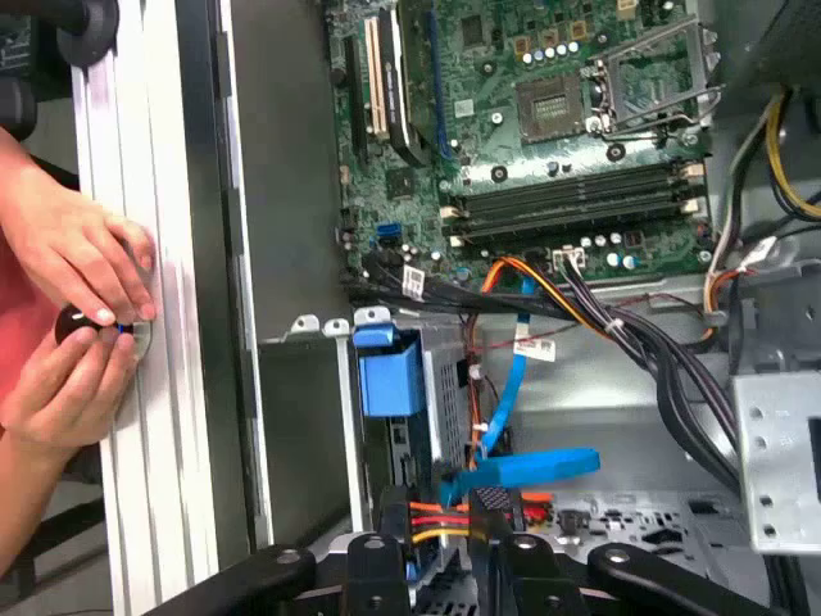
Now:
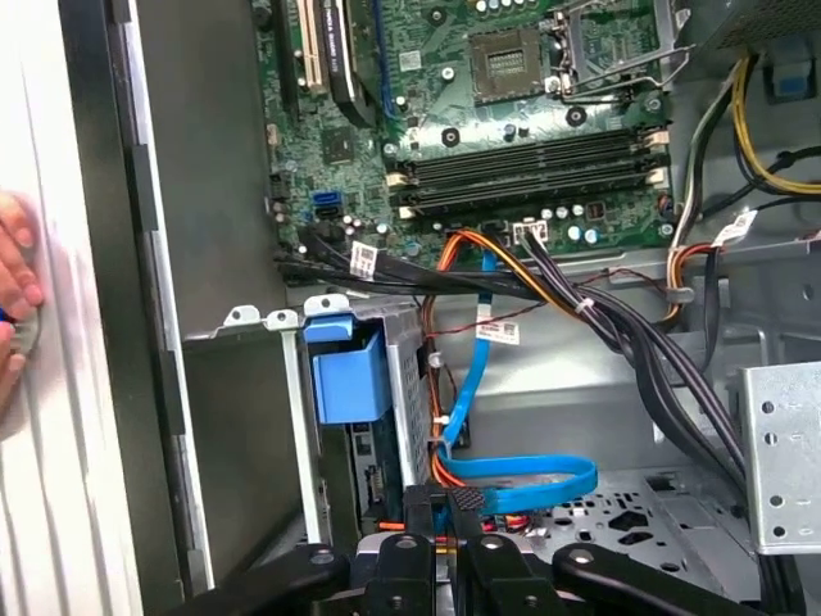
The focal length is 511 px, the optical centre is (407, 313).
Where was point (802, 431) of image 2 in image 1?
[790, 437]
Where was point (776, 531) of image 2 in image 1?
[767, 530]
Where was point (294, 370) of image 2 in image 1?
[345, 370]
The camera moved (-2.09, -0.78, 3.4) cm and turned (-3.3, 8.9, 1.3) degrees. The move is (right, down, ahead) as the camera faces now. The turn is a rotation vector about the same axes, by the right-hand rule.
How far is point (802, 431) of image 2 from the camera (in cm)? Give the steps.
In image 1: (790, 437)
Lens distortion: small
With the camera's turn undone = (790, 437) rotated by (3.3, -8.9, -1.3) degrees = (677, 389)
Shift in x = 677 - 802 = -125 px
Pixels from centre = 677 - 407 = 270 px
Depth = (focal length * move right - pixels from centre * move ahead) / shift = (511 * (-2.09) - 270 * 3.4) / (-125) = (-1067.99 - 918) / (-125) = -1985.99 / (-125) = 15.9 cm
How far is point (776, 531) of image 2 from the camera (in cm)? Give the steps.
In image 1: (767, 530)
Lens distortion: small
With the camera's turn undone = (767, 530) rotated by (3.3, -8.9, -1.3) degrees = (657, 472)
Shift in x = 657 - 776 = -119 px
Pixels from centre = 657 - 407 = 250 px
Depth = (focal length * move right - pixels from centre * move ahead) / shift = (511 * (-2.09) - 250 * 3.4) / (-119) = (-1067.99 - 850) / (-119) = -1917.99 / (-119) = 16.1 cm
